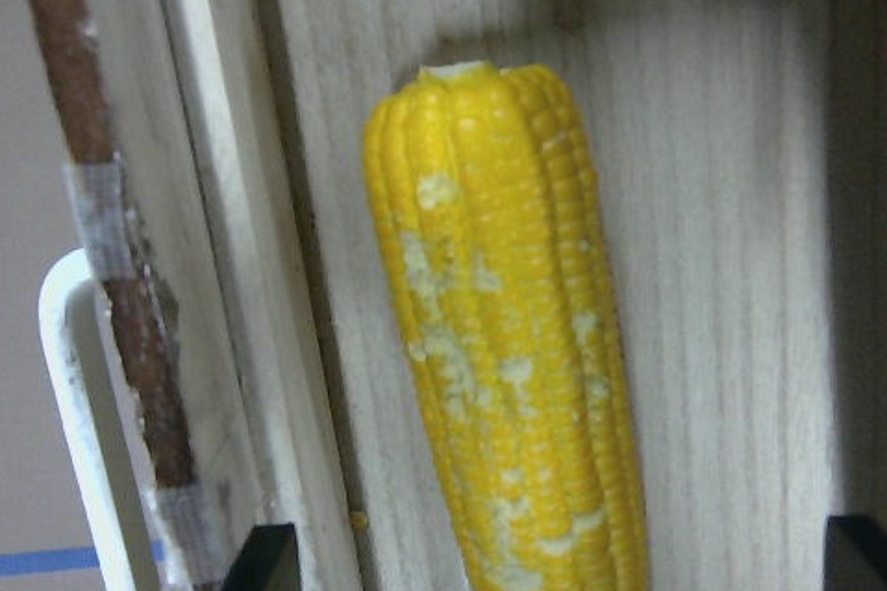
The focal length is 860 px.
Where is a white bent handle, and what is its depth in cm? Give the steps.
Position in the image: (73, 347)
Edges: (71, 454), (124, 443)
Size in pixels = √((124 - 71)² + (454 - 443)²) = 54 px
Actual size ≈ 1.2 cm
Distance = focal length · actual size / size in pixels = 860 · 1.2 / 54 = 19.1 cm
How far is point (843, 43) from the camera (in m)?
0.212
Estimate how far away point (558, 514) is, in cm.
19.2
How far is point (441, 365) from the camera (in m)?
0.185
